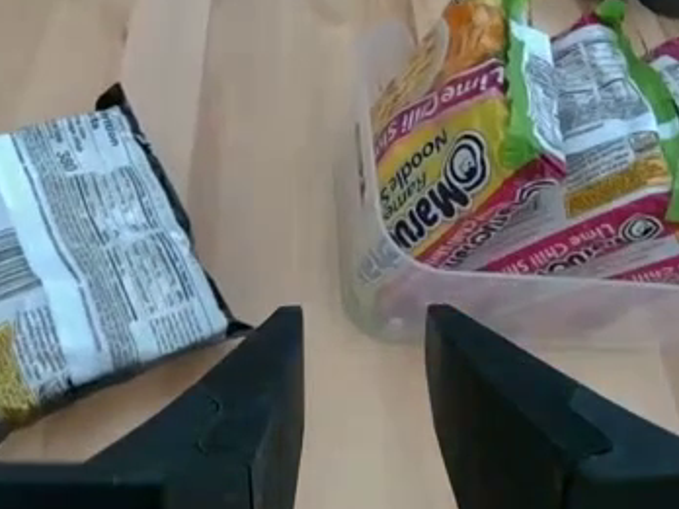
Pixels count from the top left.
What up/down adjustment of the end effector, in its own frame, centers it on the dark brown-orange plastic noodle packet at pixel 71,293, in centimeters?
5.4 centimeters down.

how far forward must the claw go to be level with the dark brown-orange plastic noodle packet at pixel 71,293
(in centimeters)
12.0 centimeters.

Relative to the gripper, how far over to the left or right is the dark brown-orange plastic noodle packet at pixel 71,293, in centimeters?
10.3 centimeters left.

